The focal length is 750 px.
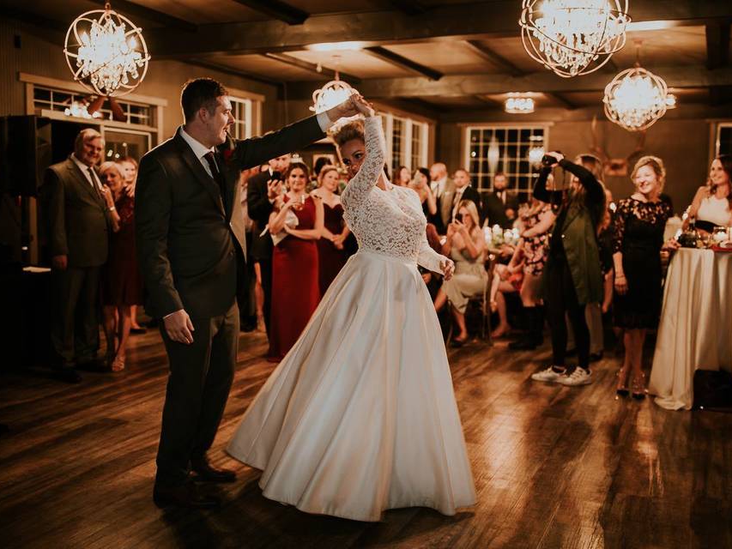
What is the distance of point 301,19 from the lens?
7.37 m

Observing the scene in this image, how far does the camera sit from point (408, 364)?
9.65 feet

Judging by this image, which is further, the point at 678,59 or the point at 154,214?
the point at 678,59

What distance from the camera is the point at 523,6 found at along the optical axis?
13.7 feet

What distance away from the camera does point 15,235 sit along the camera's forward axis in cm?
713

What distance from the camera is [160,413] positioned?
14.2 feet

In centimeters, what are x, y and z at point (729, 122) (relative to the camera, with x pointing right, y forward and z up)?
(702, 1447, 294)

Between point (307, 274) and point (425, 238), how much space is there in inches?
101

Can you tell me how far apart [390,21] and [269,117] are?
503 centimetres

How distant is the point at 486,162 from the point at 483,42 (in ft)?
25.6

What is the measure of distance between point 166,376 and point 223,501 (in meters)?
2.22

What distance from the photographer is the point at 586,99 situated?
14.5m

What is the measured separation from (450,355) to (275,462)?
351cm

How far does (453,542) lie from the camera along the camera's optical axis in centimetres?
272

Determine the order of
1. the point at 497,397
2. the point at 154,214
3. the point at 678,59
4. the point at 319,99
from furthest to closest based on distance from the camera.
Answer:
1. the point at 678,59
2. the point at 319,99
3. the point at 497,397
4. the point at 154,214

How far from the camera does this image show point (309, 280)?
5.73 metres

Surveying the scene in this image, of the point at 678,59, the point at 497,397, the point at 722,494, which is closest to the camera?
the point at 722,494

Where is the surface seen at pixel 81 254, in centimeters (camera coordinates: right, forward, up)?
(-194, 511, 14)

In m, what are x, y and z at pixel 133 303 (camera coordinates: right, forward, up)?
(-1.71, 5.49, -0.21)

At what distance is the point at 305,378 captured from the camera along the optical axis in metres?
2.99

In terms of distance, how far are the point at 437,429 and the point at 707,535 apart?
3.62 feet

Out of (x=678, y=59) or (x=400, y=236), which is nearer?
(x=400, y=236)
